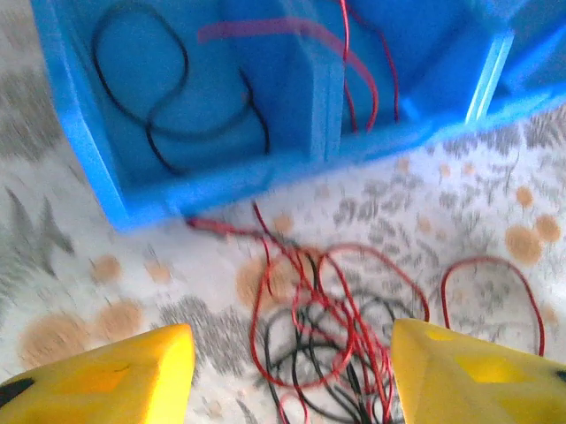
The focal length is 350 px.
Q1. The blue bin at (225, 146) sideways from the fingers: how far, in m?
A1. 0.056 meters left.

Q2. If the gripper moves 0.53 meters in the direction it points, is it still short of the blue bin at (225, 146), or not? Answer yes or no.
A2. No.

